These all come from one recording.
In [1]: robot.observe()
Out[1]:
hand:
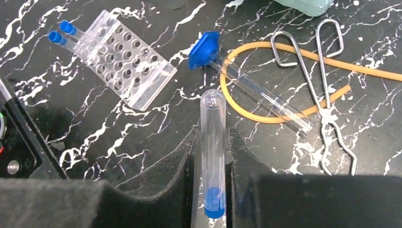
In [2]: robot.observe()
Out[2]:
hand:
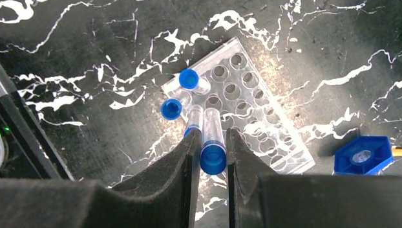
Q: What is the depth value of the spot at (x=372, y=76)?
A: approximately 0.259 m
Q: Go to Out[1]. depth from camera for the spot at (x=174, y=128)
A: approximately 0.381 m
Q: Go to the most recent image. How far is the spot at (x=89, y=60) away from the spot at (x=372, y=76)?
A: approximately 0.272 m
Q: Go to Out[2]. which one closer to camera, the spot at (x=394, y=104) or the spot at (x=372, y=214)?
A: the spot at (x=372, y=214)
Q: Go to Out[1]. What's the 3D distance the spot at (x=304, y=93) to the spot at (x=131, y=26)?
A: approximately 0.271 m
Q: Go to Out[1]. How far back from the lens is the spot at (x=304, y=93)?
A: approximately 0.335 m
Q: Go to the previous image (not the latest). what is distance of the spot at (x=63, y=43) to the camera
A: approximately 0.362 m
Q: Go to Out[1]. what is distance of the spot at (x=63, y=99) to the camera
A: approximately 0.445 m
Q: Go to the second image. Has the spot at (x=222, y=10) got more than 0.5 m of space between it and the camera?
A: no
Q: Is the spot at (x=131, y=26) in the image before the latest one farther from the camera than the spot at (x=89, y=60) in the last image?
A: yes
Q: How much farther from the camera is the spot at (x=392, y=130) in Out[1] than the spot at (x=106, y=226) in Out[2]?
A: 0.253 m
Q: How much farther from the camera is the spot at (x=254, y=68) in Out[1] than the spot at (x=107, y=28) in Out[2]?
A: 0.098 m
